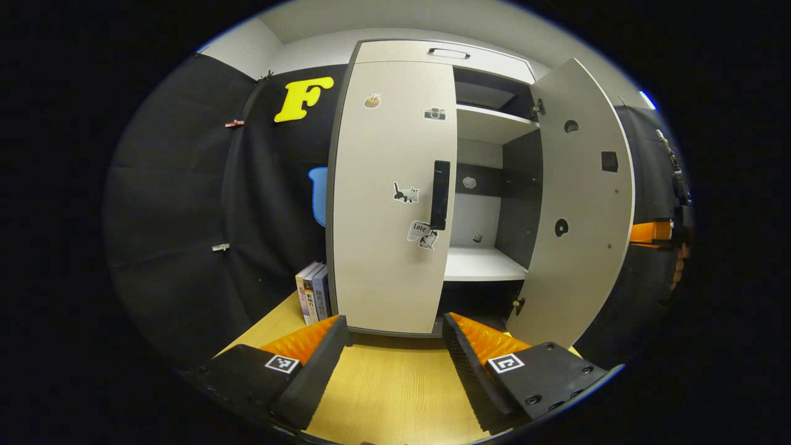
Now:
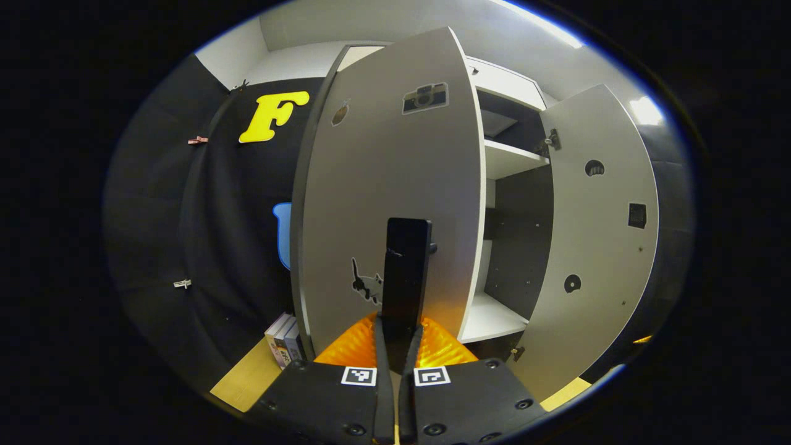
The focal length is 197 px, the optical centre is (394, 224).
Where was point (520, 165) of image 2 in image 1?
[519, 130]
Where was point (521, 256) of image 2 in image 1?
[521, 209]
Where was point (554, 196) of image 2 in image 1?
[543, 154]
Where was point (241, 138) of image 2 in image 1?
[276, 118]
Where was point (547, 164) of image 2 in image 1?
[538, 128]
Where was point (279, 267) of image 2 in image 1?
[313, 225]
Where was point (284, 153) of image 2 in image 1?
[318, 127]
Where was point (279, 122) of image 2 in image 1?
[310, 103]
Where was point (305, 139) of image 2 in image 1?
[337, 115]
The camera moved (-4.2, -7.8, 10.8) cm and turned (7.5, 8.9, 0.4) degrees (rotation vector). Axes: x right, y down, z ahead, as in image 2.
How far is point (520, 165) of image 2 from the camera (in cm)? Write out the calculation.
In image 1: (519, 130)
Lens distortion: too large to triangulate
Depth by eye ~ 40.4 cm
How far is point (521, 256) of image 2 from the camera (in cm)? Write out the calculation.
In image 1: (521, 209)
Lens distortion: too large to triangulate
Depth by eye ~ 44.3 cm
